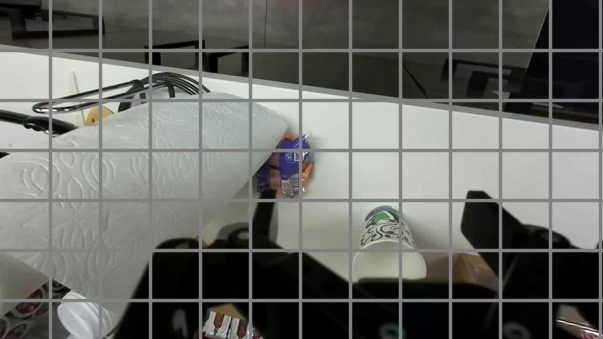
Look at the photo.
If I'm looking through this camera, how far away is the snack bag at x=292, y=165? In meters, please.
0.489
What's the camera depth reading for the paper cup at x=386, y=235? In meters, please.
0.427
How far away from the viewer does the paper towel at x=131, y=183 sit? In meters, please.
0.296
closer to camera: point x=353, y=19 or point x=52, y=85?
point x=52, y=85
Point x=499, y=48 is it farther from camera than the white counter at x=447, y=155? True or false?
true
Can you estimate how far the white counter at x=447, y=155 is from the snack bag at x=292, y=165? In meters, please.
0.211
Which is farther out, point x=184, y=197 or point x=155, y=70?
point x=155, y=70
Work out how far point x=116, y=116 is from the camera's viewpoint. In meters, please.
0.356
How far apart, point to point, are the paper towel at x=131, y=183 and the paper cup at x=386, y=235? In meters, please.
0.290
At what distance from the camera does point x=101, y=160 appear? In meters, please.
0.287
